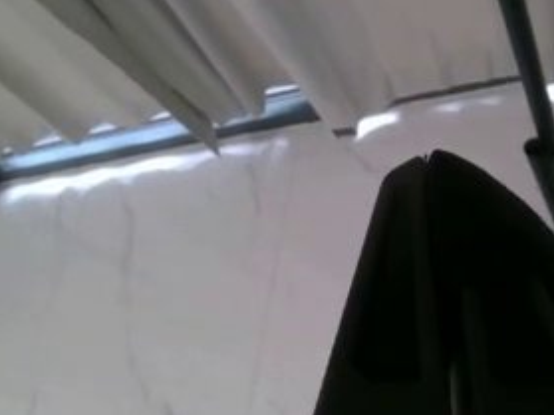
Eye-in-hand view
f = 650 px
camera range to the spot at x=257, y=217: 1.82 m.
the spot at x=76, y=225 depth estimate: 2.18 m.
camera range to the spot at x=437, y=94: 1.70 m.
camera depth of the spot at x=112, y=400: 1.73 m.
